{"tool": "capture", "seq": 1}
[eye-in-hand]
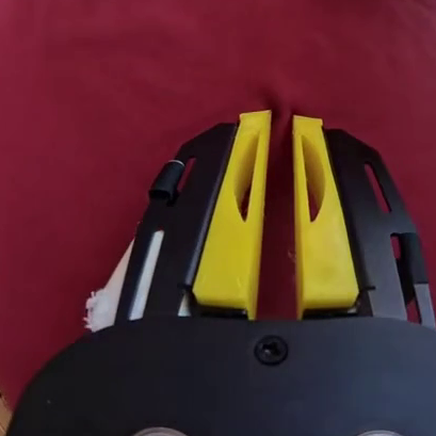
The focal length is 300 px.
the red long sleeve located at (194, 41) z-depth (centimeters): 15.8
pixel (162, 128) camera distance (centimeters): 15.7
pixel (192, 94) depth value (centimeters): 15.7
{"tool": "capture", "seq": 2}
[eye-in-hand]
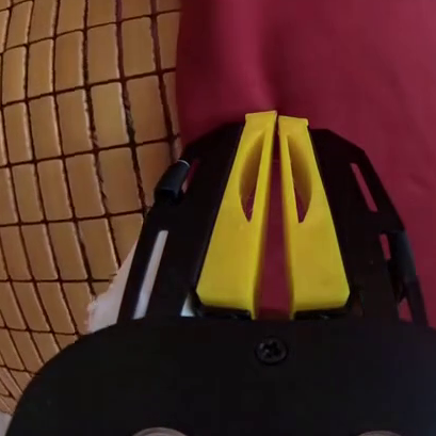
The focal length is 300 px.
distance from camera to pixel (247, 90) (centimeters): 14.3
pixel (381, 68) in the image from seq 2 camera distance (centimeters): 14.2
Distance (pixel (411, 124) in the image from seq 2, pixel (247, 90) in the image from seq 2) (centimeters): 10.2
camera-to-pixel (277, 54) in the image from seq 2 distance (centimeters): 14.2
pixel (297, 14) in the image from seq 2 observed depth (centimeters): 13.6
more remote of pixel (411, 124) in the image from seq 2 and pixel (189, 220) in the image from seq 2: pixel (411, 124) in the image from seq 2
